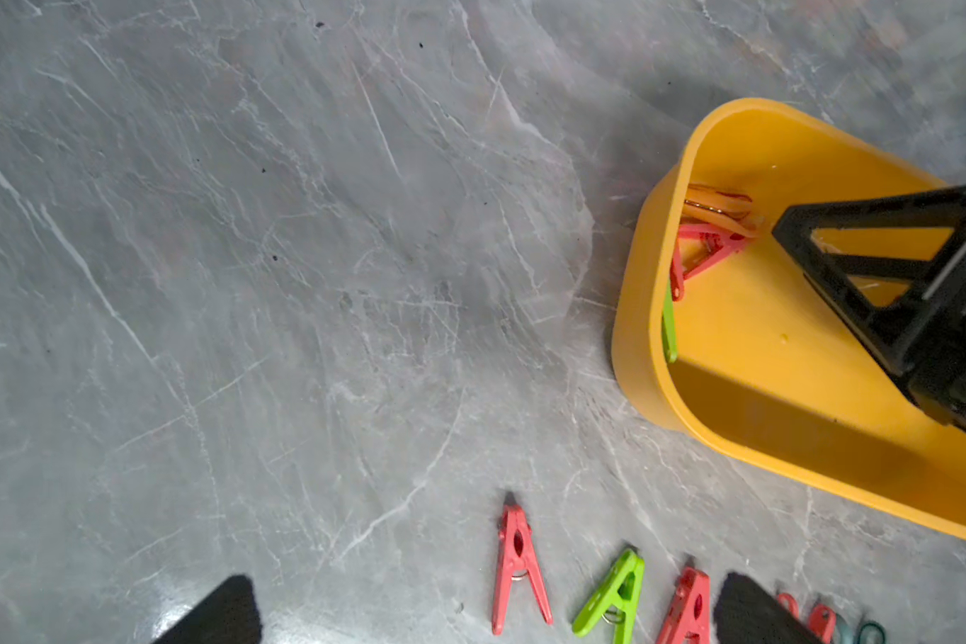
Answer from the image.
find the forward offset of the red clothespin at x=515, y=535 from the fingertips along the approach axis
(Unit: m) Around 0.109 m forward.
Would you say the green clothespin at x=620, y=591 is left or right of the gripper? Right, as far as I can tell.
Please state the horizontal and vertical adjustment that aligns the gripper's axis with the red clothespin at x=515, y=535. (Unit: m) The alignment correction needed for the red clothespin at x=515, y=535 in gripper coordinates is 0.010 m right and 0.108 m down.
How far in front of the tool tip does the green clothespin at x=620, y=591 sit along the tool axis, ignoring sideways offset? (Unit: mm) Looks like 105 mm.
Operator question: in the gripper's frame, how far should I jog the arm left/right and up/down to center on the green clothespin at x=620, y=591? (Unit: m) It's 0.066 m right and 0.144 m down in the gripper's frame.
